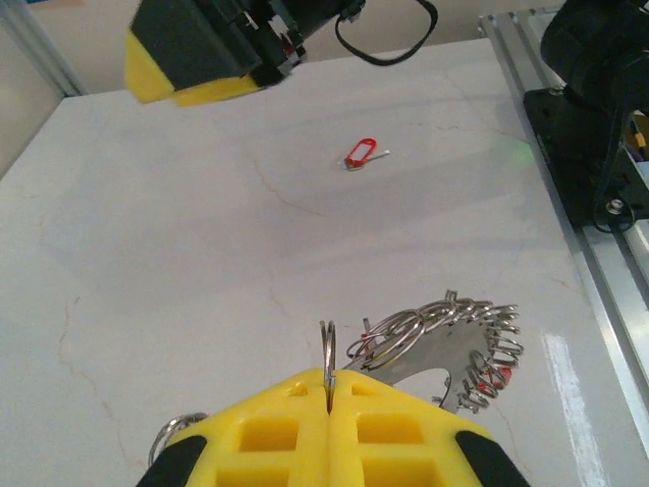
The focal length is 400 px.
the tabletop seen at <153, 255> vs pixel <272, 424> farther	the tabletop seen at <153, 255>
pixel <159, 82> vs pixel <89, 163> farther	pixel <89, 163>
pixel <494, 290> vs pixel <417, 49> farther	pixel <417, 49>
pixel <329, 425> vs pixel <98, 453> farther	pixel <98, 453>
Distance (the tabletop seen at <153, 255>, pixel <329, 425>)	16.0 inches
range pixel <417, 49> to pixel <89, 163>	19.6 inches
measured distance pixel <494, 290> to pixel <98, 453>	13.5 inches
